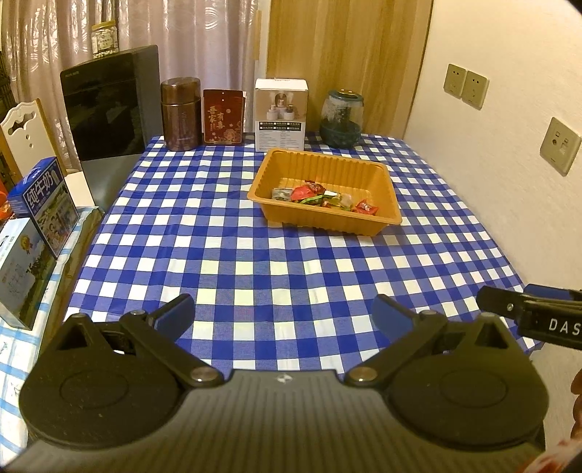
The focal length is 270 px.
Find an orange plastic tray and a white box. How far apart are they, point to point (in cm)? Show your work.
Orange plastic tray: pixel (364, 179), depth ~ 60.9 cm
White box: pixel (279, 99), depth ~ 63.1 cm
Offset in the image plane ~ 29.2 cm
Depth offset = 63.1 - 60.9 = 2.2 cm
Distance = sqrt(offset in the image plane**2 + depth offset**2) = sqrt(29.2**2 + 2.2**2) = 29.3 cm
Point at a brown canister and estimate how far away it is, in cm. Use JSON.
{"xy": [180, 92], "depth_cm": 60.8}
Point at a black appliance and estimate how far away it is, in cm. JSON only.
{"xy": [112, 94], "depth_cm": 70.8}
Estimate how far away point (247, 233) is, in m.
0.492
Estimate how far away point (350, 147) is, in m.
0.780
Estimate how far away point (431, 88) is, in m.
0.692
